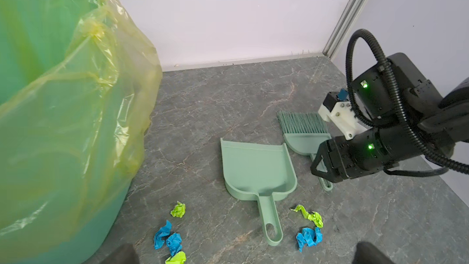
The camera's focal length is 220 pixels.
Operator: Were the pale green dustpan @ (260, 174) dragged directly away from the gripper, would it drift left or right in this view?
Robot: Right.
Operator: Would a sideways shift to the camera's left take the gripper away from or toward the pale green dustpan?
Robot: Away from.
